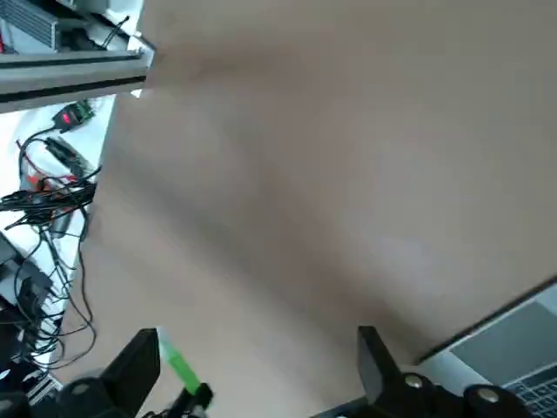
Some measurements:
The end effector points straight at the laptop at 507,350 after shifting thirty-one centimetres right and sixteen centimetres down.
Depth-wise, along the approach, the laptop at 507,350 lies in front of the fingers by twenty-seven centimetres.
